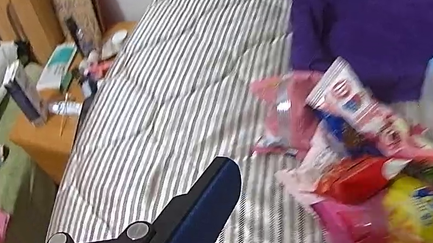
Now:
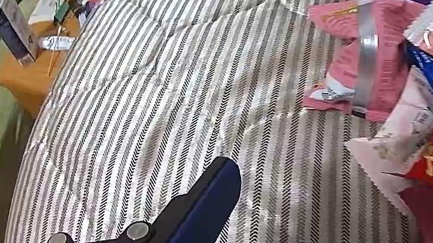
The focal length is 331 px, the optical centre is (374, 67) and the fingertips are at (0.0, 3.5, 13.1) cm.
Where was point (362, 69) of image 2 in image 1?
[281, 125]
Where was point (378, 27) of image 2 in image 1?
[290, 95]
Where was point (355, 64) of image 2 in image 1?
[278, 121]
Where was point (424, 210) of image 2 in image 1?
[328, 217]
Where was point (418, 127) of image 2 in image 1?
[320, 161]
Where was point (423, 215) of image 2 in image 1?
[328, 220]
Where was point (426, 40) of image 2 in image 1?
[321, 102]
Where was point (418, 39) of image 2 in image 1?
[317, 102]
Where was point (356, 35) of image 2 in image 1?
[276, 103]
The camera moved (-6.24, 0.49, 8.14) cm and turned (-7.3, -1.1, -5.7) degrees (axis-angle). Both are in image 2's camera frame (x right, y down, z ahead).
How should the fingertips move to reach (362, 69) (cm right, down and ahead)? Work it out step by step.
Match in image 1: (281, 125)
Lens distortion: small
With the camera's turn undone = (281, 125) rotated by (7.3, 1.1, 5.7) degrees = (286, 73)
Shift in x = 286 - 362 = -76 px
Pixels from centre = 286 - 374 = -88 px
Depth = (focal length · move right - pixels from centre · move ahead) / shift = (331 · (-6.24) - (-88) · 8.14) / (-76) = (-2065.44 - (-716.32)) / (-76) = -1349.12 / (-76) = 17.8 cm
Right of the camera = (x - centre x) · depth / focal length = (362 - 374) · 17.8 / 331 = -0.6 cm
Down from the camera = (y - centre y) · depth / focal length = (69 - 67) · 17.8 / 331 = 0.1 cm
Offset = (right, down, depth) - fingertips = (-0.6, 0.1, 17.8) - (0.0, 3.5, 13.1) = (-0.6, -3.4, 4.7) cm
Would closing now pinch that exact spot? no
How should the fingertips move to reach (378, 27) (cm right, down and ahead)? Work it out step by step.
Match in image 1: (290, 95)
Lens distortion: small
With the camera's turn undone = (290, 95) rotated by (7.3, 1.1, 5.7) degrees = (297, 45)
Shift in x = 297 - 378 = -81 px
Pixels from centre = 297 - 374 = -77 px
Depth = (focal length · move right - pixels from centre · move ahead) / shift = (331 · (-6.24) - (-77) · 8.14) / (-81) = (-2065.44 - (-626.78)) / (-81) = -1438.66 / (-81) = 17.8 cm
Right of the camera = (x - centre x) · depth / focal length = (378 - 374) · 17.8 / 331 = 0.2 cm
Down from the camera = (y - centre y) · depth / focal length = (27 - 67) · 17.8 / 331 = -2.2 cm
Offset = (right, down, depth) - fingertips = (0.2, -2.2, 17.8) - (0.0, 3.5, 13.1) = (0.2, -5.7, 4.7) cm
Would closing now pinch that exact spot? no
